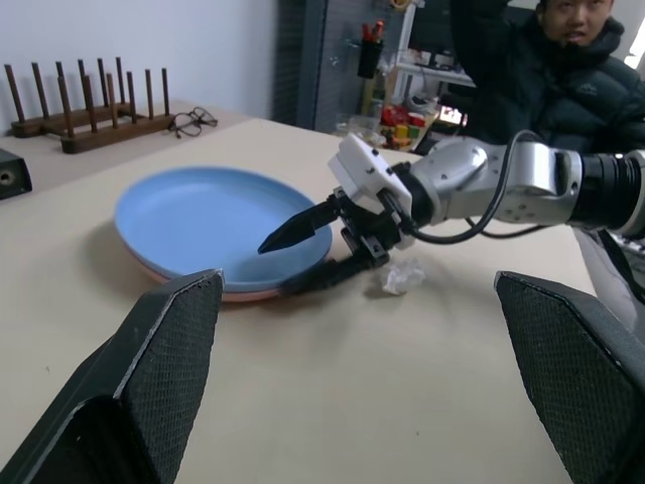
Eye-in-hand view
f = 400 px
Q1. the camera and the spot at column 584, row 417 less than 9 cm apart?
a. Yes
b. No
A1. a.

Q2. the camera and the salmon pink plate near column 241, row 291 less than 16 cm apart?
a. Yes
b. No
A2. b.

Q3. the camera and the dark jacket near column 549, row 72 less than 70 cm apart?
a. Yes
b. No
A3. b.

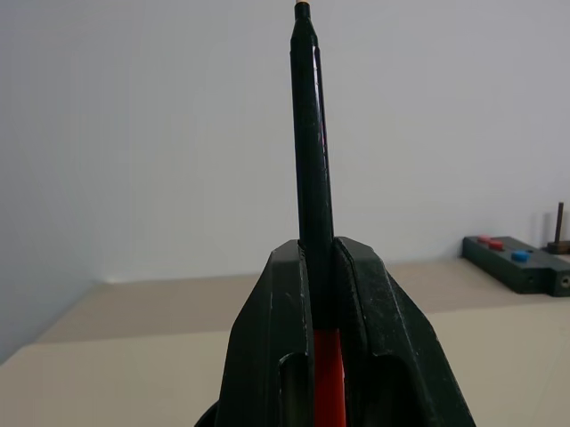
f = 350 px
Q4. the camera and the slim black marker near column 307, row 133 less than 4.9 cm apart?
a. No
b. Yes
A4. a.

Q5. the camera and the spot at column 315, row 129 less than 4.7 cm apart?
a. No
b. Yes
A5. a.

Q6. the camera and the spot at column 388, row 312 less than 10 cm apart?
a. Yes
b. No
A6. a.

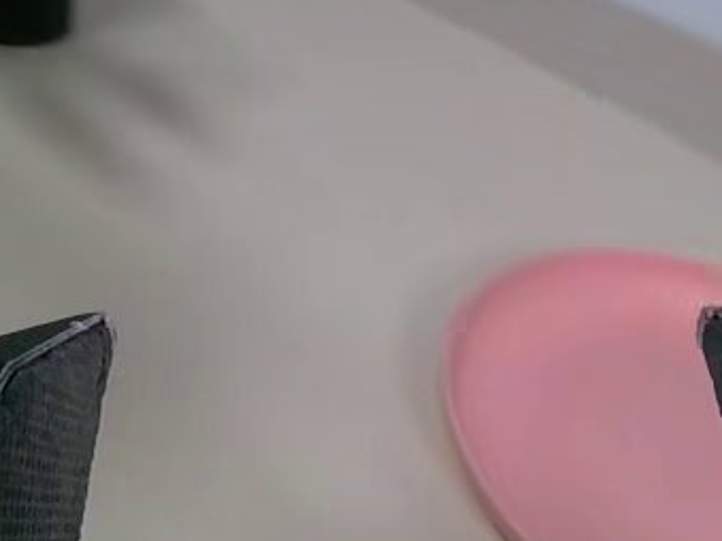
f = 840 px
Q7. the camera and the spot at column 99, row 124 less than 61 cm apart?
a. Yes
b. No
A7. a.

Q8. the camera and the spot at column 493, row 269 less than 50 cm apart?
a. Yes
b. No
A8. a.

Q9. the camera and the spot at column 126, row 96 less than 90 cm apart?
a. Yes
b. No
A9. a.

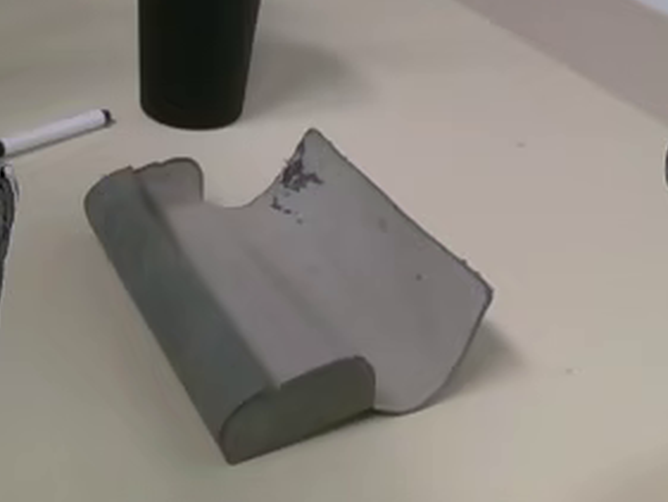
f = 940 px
Q10. the camera and the spot at column 436, row 477 less than 60 cm apart?
a. Yes
b. No
A10. a.

Q11. the camera and the spot at column 203, row 53 less than 30 cm apart?
a. Yes
b. No
A11. b.

Q12. the camera and the spot at column 329, row 312 less than 23 cm apart?
a. Yes
b. No
A12. b.

